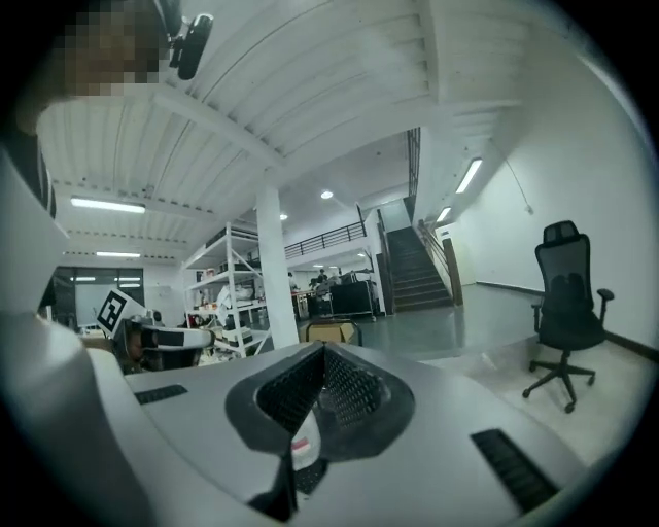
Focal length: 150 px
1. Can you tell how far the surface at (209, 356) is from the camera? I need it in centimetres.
approx. 207.7cm
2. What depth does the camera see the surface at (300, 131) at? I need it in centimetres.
approx. 145.3cm
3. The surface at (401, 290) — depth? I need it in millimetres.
approx. 3406mm
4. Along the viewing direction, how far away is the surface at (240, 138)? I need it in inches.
approx. 47.9in
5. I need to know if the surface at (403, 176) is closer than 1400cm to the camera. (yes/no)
yes
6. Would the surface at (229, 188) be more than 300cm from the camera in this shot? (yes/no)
no
